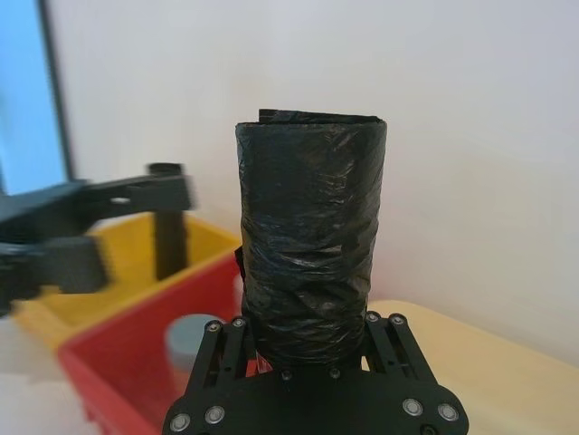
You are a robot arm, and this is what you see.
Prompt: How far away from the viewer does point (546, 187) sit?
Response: Roughly 11 in from the viewpoint.

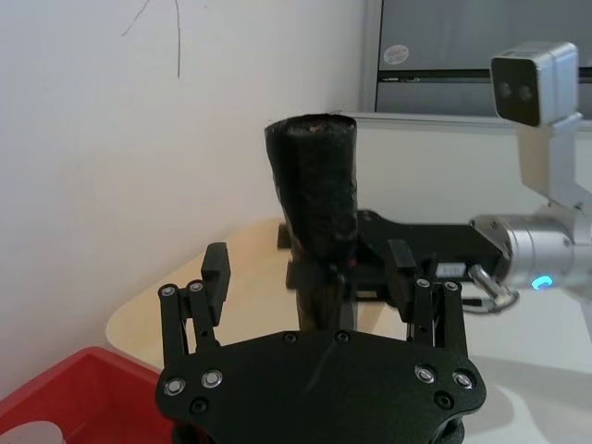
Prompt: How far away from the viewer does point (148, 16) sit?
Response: Roughly 14 in from the viewpoint.

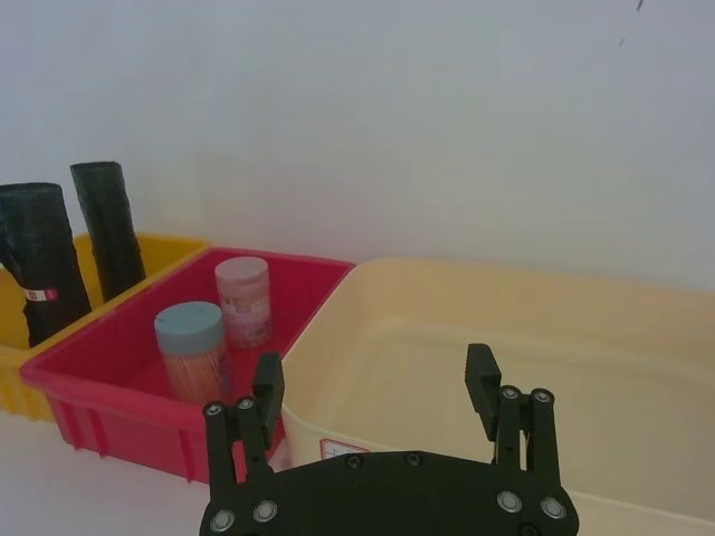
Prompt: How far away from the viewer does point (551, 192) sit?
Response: Roughly 16 in from the viewpoint.

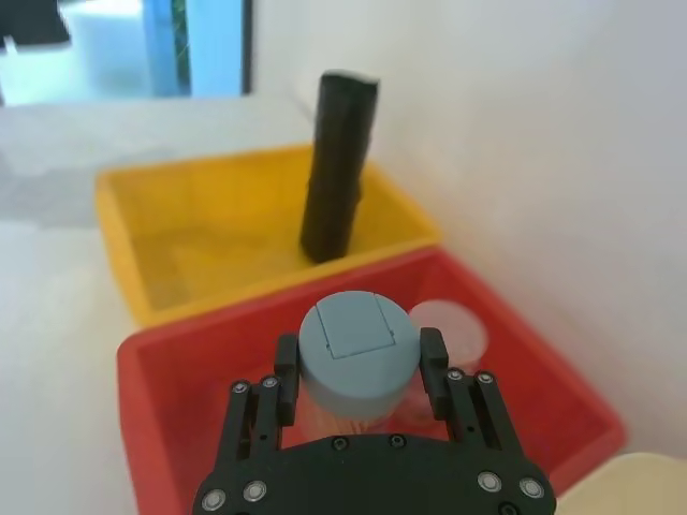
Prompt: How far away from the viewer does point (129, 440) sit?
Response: Roughly 8 in from the viewpoint.

